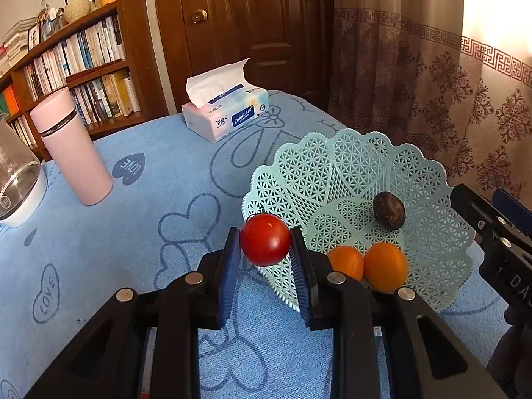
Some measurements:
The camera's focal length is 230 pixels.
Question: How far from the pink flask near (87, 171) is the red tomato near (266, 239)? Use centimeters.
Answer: roughly 27.8 cm

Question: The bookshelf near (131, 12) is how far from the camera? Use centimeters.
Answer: It's about 64.6 cm away.

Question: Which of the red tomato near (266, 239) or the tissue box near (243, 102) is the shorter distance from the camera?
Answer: The red tomato is closest.

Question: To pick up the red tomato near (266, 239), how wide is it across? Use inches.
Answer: Around 1.0 in, I'd say.

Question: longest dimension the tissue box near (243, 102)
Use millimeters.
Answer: About 150 mm, I think.

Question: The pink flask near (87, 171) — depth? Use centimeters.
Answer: 24.6 cm or so.

